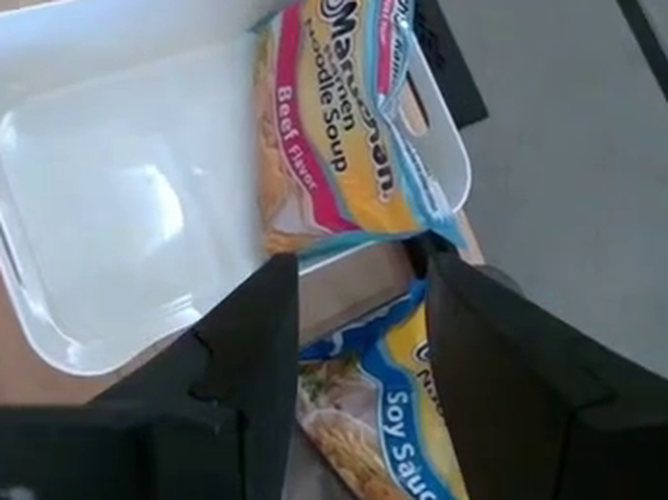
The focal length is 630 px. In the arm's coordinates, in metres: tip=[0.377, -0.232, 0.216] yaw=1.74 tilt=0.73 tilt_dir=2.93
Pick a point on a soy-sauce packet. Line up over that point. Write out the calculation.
Soy-sauce packet: at (385, 416)
Spot straight below the gripper: (188, 337)
Gap right in the image ≈ 0.086 m
Gap up in the image ≈ -0.034 m
Image right, in the arm's axes = (cos(yaw), sin(yaw)) = (cos(1.74), sin(1.74)) = (-0.168, 0.986)
Image up, in the arm's axes = (-sin(yaw), cos(yaw)) = (-0.986, -0.168)
Move = gap right * image right + gap up * image up = 0.086 * (-0.168, 0.986) + (-0.034) * (-0.986, -0.168) = (0.019, 0.091) m
Target = tip + move = (0.377, -0.232) + (0.019, 0.091) = (0.396, -0.141) m
Distance to move = sqrt(0.019^2 + 0.091^2) = 0.093 m
Already lined up (within 0.02 m)? 0.093 >= 0.02, so no
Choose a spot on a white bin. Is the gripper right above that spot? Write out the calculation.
White bin: at (107, 192)
Spot straight below the gripper: (188, 337)
Gap right in the image ≈ -0.045 m
Gap up in the image ≈ 0.069 m
Image right, in the arm's axes = (cos(yaw), sin(yaw)) = (cos(1.74), sin(1.74)) = (-0.168, 0.986)
Image up, in the arm's axes = (-sin(yaw), cos(yaw)) = (-0.986, -0.168)
Move = gap right * image right + gap up * image up = -0.045 * (-0.168, 0.986) + 0.069 * (-0.986, -0.168) = (-0.060, -0.056) m
Target = tip + move = (0.377, -0.232) + (-0.060, -0.056) = (0.317, -0.288) m
Distance to move = sqrt((-0.060)^2 + (-0.056)^2) = 0.082 m
Lined up (within 0.02 m)? 0.082 >= 0.02, so no
